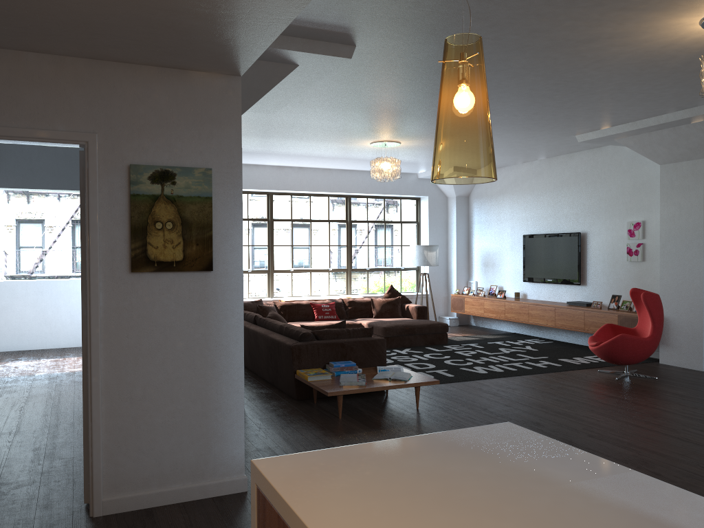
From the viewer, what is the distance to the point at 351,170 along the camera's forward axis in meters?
11.4

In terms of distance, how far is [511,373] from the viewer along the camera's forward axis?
23.6ft

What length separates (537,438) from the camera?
1.89m

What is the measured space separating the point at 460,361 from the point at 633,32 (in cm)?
475

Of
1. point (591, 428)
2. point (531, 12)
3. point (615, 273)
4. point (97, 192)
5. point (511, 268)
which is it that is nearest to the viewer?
point (97, 192)

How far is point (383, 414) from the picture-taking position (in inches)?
214

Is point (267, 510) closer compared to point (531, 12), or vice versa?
point (267, 510)

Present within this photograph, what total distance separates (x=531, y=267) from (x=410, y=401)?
527 centimetres

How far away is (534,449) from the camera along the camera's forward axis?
178 cm

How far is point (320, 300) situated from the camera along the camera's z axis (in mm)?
10248

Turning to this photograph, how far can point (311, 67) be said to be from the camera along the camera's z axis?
4.79 m

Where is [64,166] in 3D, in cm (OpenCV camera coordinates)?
(-273, -92, 578)

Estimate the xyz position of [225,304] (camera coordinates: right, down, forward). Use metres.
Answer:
(-0.75, 0.24, 3.63)

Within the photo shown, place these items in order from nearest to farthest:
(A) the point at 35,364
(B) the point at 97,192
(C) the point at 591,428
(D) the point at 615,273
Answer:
(B) the point at 97,192
(C) the point at 591,428
(A) the point at 35,364
(D) the point at 615,273

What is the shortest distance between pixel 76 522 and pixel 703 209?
284 inches

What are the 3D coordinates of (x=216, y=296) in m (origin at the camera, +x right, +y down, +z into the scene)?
(-0.80, 0.19, 3.61)

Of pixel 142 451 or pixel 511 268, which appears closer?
pixel 142 451

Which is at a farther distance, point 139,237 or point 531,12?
point 531,12

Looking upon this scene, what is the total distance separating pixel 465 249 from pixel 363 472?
35.3 feet

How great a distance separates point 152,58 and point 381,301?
7.41 m

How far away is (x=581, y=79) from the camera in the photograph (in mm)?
5490

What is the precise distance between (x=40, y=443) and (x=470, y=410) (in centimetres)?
357

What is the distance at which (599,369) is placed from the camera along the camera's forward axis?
7.45 m
